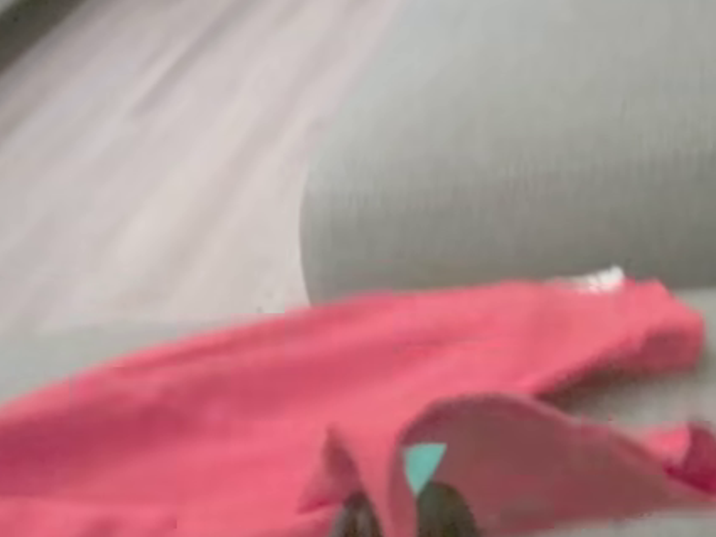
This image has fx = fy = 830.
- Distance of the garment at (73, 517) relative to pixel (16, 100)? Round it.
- about 2.4 meters
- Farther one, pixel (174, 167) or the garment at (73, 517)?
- pixel (174, 167)
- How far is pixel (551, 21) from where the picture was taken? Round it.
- about 0.6 meters
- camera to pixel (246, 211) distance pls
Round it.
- about 1.4 meters
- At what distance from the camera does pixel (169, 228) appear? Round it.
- about 1.4 meters
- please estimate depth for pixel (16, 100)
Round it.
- about 2.4 meters
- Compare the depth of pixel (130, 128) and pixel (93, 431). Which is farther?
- pixel (130, 128)
